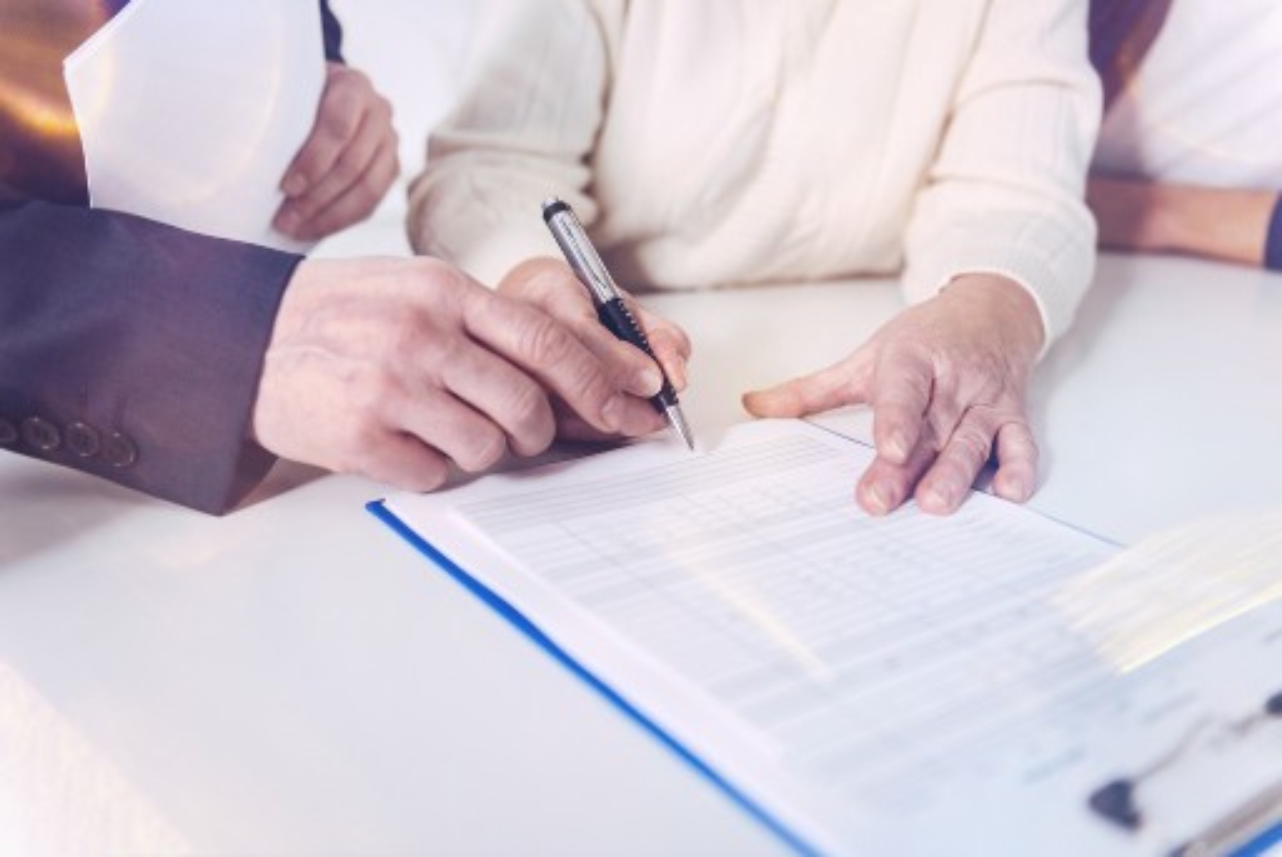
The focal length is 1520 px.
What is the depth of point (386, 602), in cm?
54.3
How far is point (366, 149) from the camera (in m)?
0.860
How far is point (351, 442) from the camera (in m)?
0.591
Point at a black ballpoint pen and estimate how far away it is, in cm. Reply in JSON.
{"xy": [609, 301], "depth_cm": 66.2}
